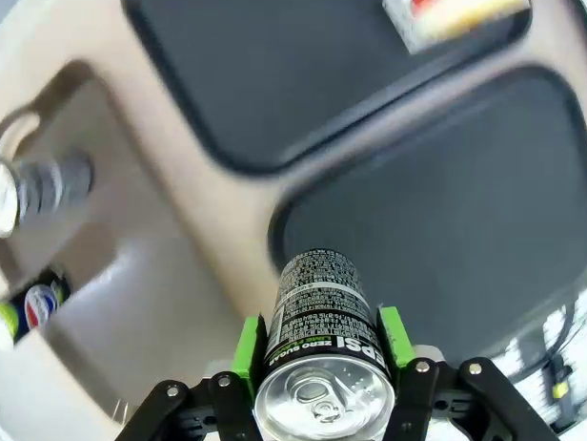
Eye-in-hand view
- Estimate the distance between the camera and point x=393, y=326.
- approximately 12.3 centimetres
- how far is it the can at x=323, y=327 to point x=273, y=248
- approximately 20.8 centimetres
- In terms of distance from the camera, does point x=176, y=321 exceed point x=369, y=430? Write 1 for yes and 0 for no.
- 1
- Which is further into the scene, the can at x=323, y=327 or point x=531, y=106?
- point x=531, y=106
- How far away does point x=53, y=145 sit from the point where this was shot?
- approximately 30.3 centimetres
- Check whether the distance from the camera to point x=160, y=367 exceeds 20 centimetres. Write 1 for yes and 0 for no.
- 1
